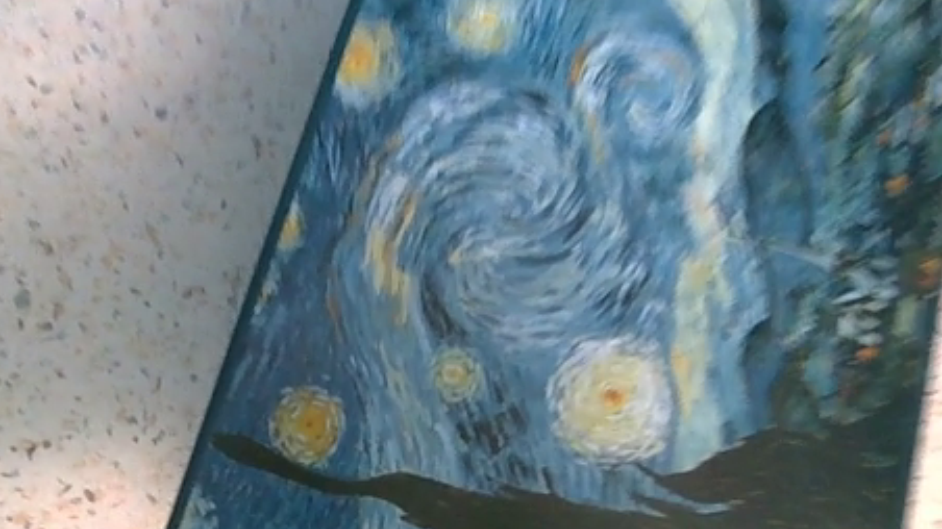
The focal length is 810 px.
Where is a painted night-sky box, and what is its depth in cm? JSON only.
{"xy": [567, 398], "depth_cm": 14.5}
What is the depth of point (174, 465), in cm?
20.8
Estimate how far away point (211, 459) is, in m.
0.14
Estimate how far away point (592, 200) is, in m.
0.15
